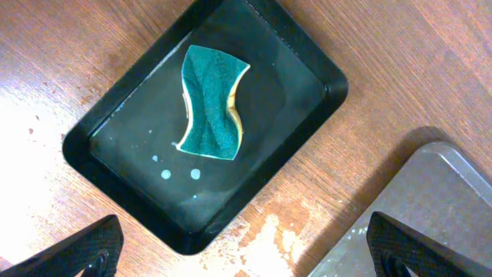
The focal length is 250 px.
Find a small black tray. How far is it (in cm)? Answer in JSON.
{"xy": [101, 166], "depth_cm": 28.6}
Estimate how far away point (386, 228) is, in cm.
8.4
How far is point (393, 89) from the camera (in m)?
0.33
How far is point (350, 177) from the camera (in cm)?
33.4
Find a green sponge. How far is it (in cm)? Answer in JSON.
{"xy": [211, 104], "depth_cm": 26.9}
